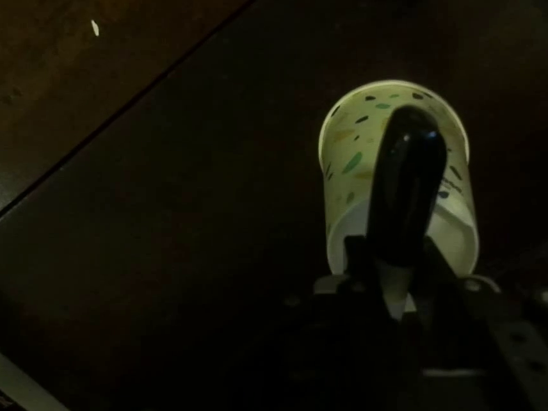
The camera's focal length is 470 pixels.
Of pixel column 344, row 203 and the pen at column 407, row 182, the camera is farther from pixel column 344, row 203.
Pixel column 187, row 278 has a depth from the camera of 363 mm.
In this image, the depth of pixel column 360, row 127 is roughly 238 mm.
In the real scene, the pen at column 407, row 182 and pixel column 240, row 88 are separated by 171 mm, point to point.
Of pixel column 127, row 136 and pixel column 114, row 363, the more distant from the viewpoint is pixel column 114, row 363.
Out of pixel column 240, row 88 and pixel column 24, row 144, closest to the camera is pixel column 240, row 88.
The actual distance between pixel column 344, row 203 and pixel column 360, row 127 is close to 59 mm.
